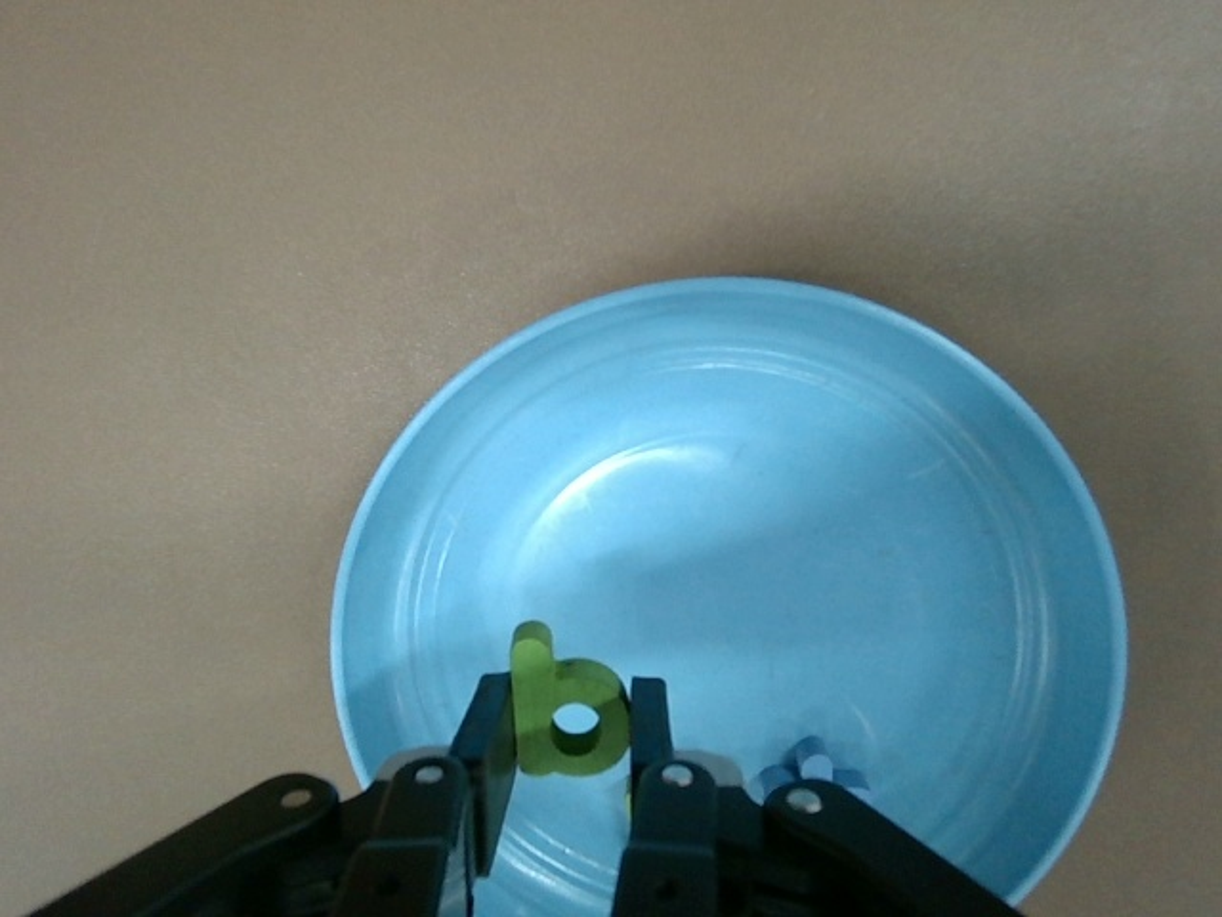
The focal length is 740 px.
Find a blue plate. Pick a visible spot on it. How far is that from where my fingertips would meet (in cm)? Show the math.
Where the fingertips would meet: at (570, 746), depth ~ 16.4 cm
Blue plate: at (757, 491), depth ~ 20.1 cm
Ahead = object depth - fingertip depth = 20.1 - 16.4 = 3.7 cm
Right of the fingertips ~ 4.8 cm
Down from the fingertips ~ -5.5 cm
Total distance = sqrt(ahead**2 + right**2 + down**2) = sqrt(3.7**2 + 4.8**2 + (-5.5)**2) = 8.2 cm
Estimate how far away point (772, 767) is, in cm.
21.3
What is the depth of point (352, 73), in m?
0.194
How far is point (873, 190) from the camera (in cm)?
19.0
